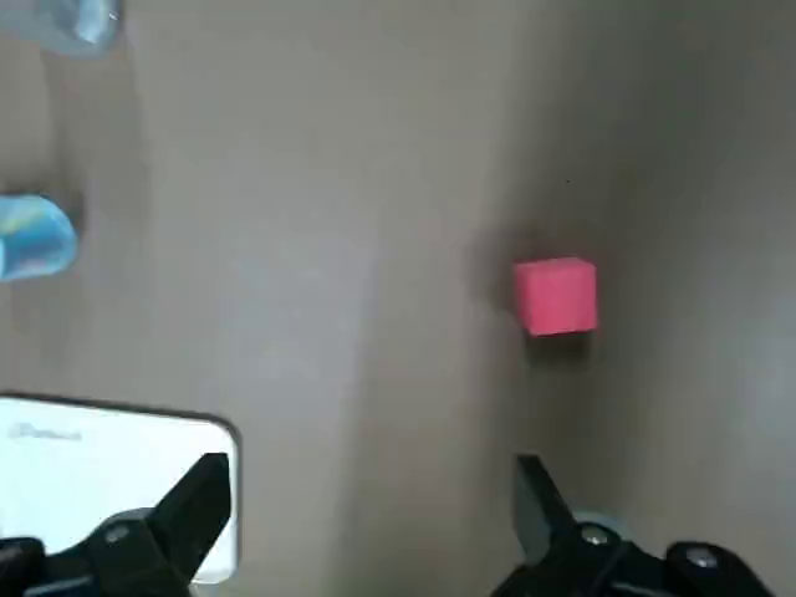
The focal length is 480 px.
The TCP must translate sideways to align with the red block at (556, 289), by 0.145 meters right.
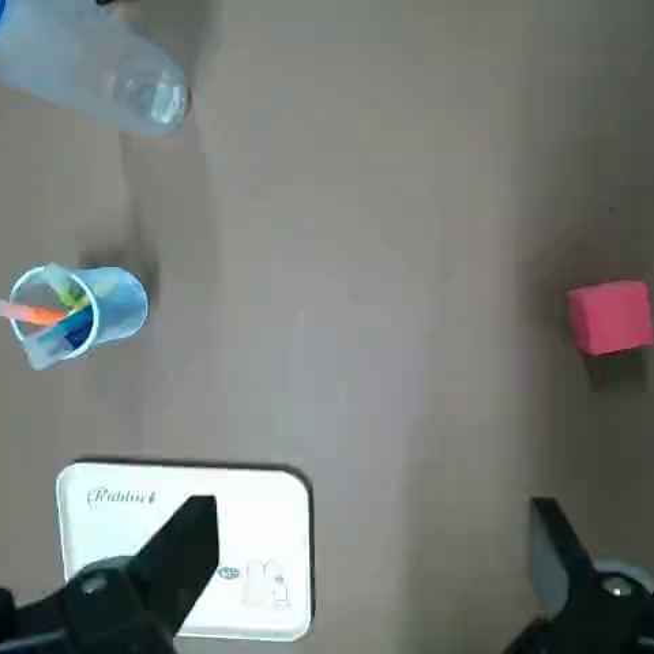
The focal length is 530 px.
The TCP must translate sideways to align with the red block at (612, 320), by 0.205 meters right.
